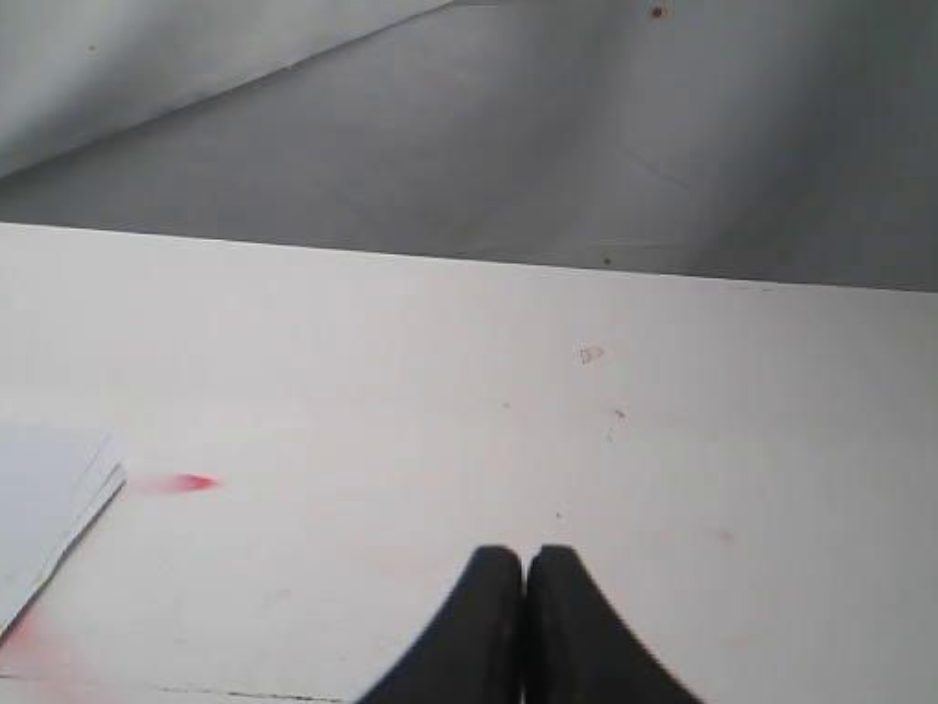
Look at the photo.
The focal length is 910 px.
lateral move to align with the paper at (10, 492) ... 22 centimeters left
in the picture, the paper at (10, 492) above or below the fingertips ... above
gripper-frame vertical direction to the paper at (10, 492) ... down
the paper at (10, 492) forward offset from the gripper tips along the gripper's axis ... 28 centimeters
